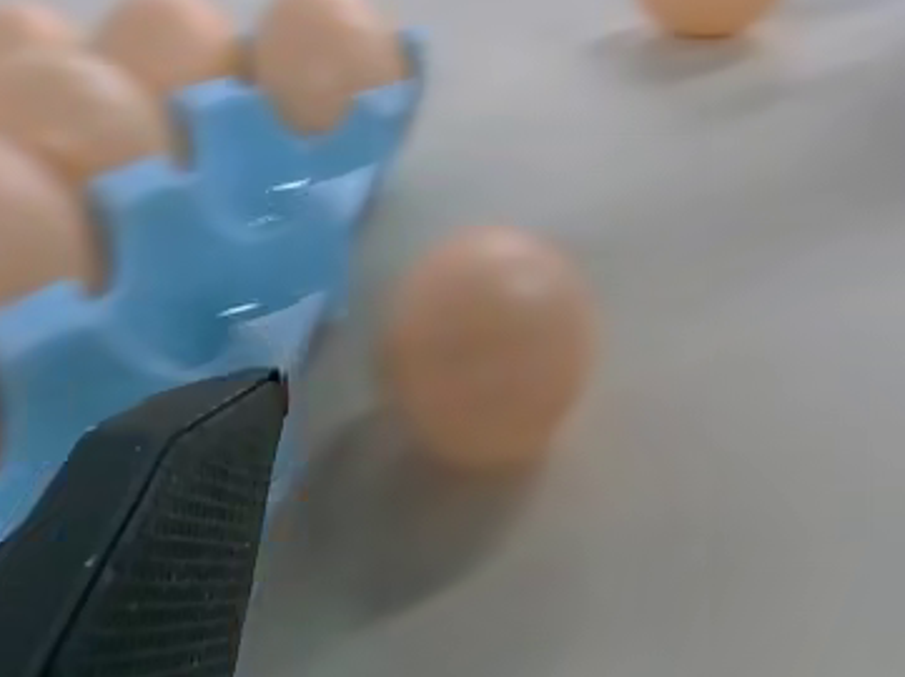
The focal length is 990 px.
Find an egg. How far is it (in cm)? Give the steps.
Location: (490, 317)
Endpoints: (389, 315), (584, 380)
Size in the image = √((584 - 389)² + (380 - 315)²) = 206 px
Real size ≈ 3.8 cm
Depth = focal length × real size / size in the image = 990 × 3.8 / 206 = 18.3 cm
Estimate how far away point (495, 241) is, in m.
0.187
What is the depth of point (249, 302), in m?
0.215
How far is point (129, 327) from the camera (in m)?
0.192
